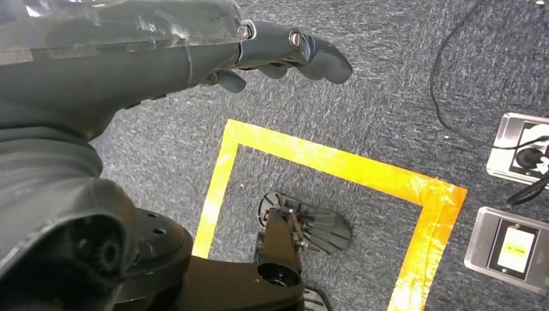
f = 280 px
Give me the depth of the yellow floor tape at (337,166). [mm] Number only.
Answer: 633
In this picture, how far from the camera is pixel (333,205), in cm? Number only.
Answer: 63.2
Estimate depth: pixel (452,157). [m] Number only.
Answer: 0.530
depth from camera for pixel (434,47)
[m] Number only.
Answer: 0.557
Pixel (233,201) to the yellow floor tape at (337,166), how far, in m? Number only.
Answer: 0.311
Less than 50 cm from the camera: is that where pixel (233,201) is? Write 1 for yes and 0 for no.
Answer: 0
